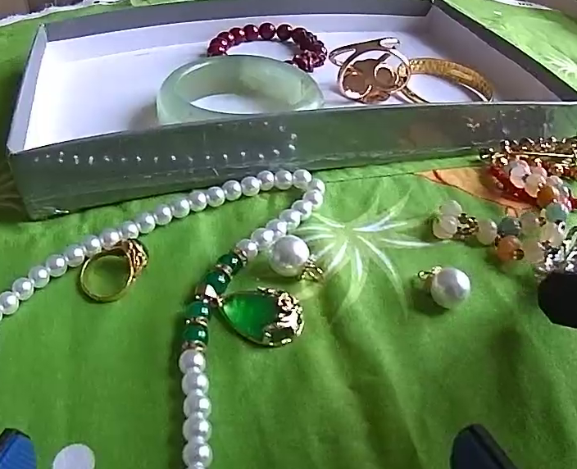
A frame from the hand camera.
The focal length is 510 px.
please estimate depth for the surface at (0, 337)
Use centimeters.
14.2 cm
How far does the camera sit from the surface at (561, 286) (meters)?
0.145 m
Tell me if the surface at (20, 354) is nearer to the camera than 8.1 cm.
no
